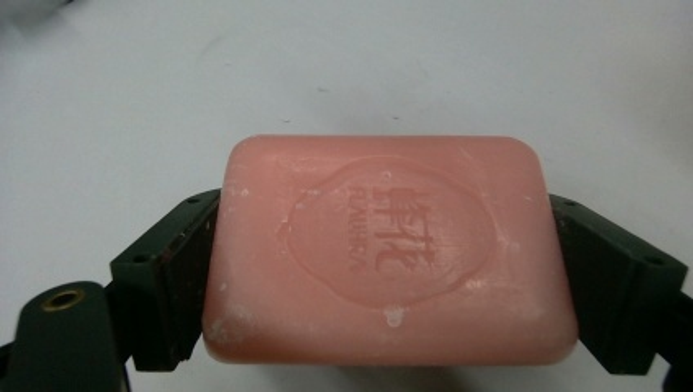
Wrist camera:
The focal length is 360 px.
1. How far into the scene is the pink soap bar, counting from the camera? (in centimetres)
Its depth is about 7.3 cm.
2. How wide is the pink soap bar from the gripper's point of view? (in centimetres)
5.0 cm
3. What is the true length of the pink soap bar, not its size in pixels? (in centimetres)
I'd guess 7.6 cm.
